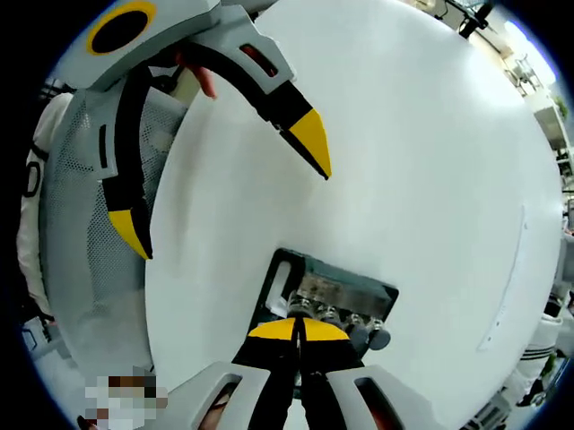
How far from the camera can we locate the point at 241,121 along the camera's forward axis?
0.175 meters

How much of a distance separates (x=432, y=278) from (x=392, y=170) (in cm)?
13.2

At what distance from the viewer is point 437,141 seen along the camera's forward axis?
0.165 meters

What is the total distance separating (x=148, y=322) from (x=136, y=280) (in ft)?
0.219

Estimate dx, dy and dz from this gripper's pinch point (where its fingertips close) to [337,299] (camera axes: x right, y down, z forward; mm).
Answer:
(28, -7, 13)

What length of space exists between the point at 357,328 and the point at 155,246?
236 mm

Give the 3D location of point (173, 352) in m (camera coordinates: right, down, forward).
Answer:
(-0.188, 0.190, 0.200)

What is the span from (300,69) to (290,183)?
0.147 metres

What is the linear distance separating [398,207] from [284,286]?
0.140 m

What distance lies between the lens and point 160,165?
0.199m

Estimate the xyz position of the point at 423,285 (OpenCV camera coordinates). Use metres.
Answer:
(0.146, 0.065, 0.177)

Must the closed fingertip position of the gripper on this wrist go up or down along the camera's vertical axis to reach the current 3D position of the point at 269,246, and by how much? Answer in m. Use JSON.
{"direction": "up", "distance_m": 0.044}

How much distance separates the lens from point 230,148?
178mm

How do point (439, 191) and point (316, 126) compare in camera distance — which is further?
point (439, 191)

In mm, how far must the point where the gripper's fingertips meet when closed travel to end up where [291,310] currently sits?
8

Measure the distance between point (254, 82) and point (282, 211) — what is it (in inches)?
4.73

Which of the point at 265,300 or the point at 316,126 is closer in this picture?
the point at 316,126

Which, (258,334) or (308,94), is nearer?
(258,334)

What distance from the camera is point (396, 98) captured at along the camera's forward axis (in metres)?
0.164

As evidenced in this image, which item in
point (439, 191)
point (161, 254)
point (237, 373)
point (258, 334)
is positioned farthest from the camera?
point (161, 254)

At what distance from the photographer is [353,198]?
17.5 cm

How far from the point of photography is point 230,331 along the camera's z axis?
0.625ft

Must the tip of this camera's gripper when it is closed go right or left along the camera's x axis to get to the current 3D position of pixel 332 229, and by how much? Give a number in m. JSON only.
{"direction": "right", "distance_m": 0.030}

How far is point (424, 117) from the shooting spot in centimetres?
16.4

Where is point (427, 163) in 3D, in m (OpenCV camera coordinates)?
(0.147, -0.073, 0.168)

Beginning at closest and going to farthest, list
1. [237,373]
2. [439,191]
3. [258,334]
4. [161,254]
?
[237,373], [258,334], [439,191], [161,254]

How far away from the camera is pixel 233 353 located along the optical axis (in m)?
0.193
